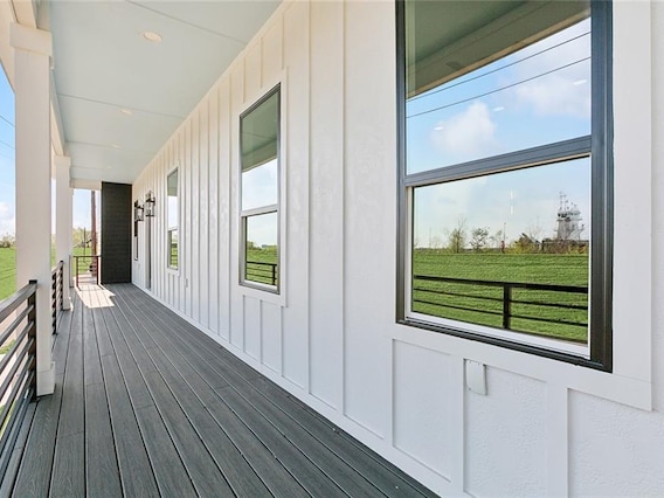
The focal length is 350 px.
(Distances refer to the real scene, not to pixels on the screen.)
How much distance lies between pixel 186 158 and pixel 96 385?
11.3 feet

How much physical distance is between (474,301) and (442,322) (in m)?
0.24

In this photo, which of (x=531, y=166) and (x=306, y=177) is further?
(x=306, y=177)

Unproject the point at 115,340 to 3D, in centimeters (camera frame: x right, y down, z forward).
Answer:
(-256, 108, 400)

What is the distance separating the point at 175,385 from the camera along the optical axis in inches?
109

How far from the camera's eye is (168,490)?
1.58 meters

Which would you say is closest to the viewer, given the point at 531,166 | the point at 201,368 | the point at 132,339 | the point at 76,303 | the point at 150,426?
the point at 531,166

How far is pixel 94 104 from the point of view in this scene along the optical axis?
4.51 meters

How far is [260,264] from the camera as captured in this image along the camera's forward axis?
3.23 m

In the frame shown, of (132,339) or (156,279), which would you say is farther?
(156,279)

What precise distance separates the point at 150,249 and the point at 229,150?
5038 mm

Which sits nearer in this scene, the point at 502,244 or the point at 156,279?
the point at 502,244

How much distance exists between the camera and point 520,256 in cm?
163

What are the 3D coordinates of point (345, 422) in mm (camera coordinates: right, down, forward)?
(79, 1059, 2117)

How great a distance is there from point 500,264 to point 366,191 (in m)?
0.79

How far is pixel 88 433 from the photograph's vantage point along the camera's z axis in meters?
2.04

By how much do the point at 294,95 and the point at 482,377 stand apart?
224 centimetres

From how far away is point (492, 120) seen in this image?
1558 mm

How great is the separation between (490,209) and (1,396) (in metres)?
2.66

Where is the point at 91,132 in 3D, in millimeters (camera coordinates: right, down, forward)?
(-3976, -1923, 5594)

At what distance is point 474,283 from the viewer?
179 centimetres

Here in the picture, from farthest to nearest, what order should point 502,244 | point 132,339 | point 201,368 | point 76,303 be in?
point 76,303 > point 132,339 > point 201,368 > point 502,244

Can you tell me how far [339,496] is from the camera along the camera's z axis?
1576 millimetres
